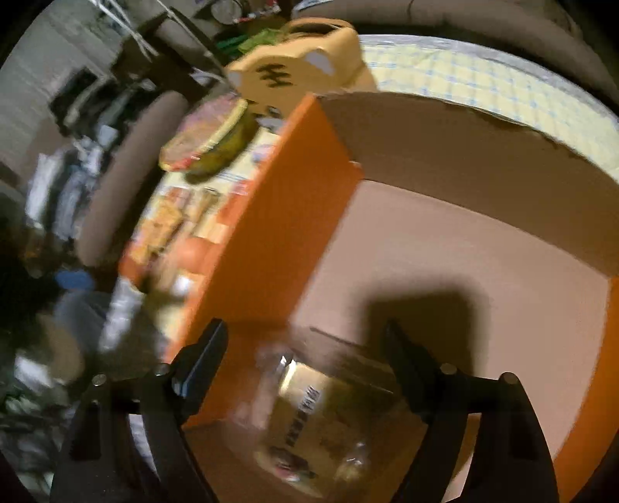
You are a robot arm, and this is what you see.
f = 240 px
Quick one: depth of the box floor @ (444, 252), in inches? Roughly 5.9 in.
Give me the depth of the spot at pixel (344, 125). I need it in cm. Roughly 13.6 cm.
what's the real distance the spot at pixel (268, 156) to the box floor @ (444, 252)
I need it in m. Roughly 0.133 m.
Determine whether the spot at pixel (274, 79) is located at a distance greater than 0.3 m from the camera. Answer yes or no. No.
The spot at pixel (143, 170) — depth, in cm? Roughly 63.9 cm.
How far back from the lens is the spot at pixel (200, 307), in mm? Roughly 109 mm.
